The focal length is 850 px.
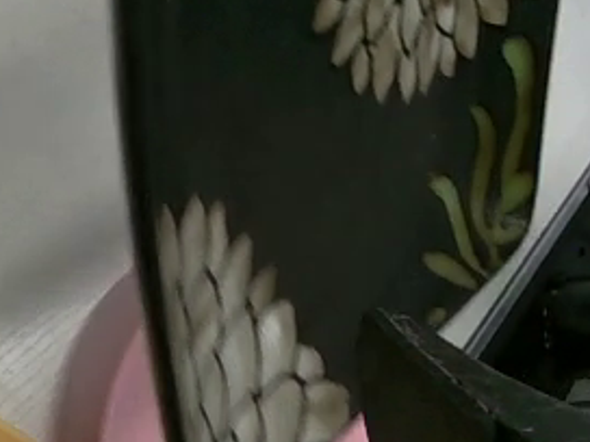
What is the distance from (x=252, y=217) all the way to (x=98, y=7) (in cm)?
21.9

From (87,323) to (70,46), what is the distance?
12.1cm

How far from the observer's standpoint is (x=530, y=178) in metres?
0.30

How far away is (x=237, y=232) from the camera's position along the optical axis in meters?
0.19

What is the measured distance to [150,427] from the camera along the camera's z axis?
0.36 m

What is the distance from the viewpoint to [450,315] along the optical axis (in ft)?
0.90

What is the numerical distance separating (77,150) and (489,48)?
176 mm

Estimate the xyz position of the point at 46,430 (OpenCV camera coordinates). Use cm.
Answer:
(-10.2, 8.6, 33.8)

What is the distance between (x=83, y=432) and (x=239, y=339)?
191mm

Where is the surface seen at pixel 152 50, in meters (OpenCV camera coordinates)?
(-0.025, -0.029, 0.145)

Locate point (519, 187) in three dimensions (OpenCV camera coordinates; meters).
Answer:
(0.074, -0.011, 0.301)

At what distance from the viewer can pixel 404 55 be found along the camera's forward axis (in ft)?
0.79

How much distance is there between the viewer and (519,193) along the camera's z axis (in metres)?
0.30

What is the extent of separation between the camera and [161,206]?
0.501ft

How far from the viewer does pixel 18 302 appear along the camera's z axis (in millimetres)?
335

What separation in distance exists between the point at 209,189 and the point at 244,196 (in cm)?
1.5

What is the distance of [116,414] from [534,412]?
0.27 meters

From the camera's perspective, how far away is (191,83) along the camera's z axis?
0.542 ft
